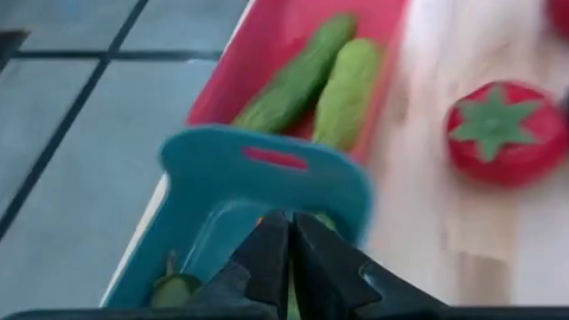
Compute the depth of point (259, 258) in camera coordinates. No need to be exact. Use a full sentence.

The scene depth at point (259, 258) is 75 millimetres.

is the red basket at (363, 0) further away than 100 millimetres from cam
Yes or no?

yes

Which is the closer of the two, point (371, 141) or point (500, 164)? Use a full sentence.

Measured from the camera, the closer of point (371, 141) and point (500, 164) is point (500, 164).

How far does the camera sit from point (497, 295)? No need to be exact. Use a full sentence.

In this image, the depth of point (497, 295) is roughly 236 millimetres.

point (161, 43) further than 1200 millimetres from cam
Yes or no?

yes

